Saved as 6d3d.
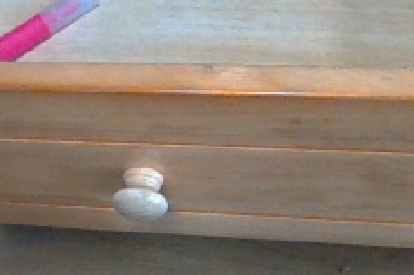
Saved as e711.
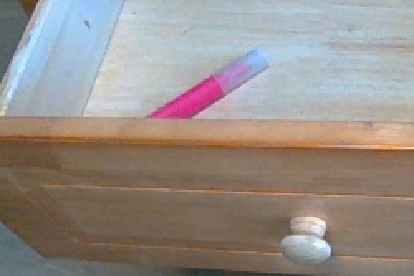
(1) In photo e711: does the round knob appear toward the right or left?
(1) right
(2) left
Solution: (1)
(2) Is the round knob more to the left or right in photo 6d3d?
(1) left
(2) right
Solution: (1)
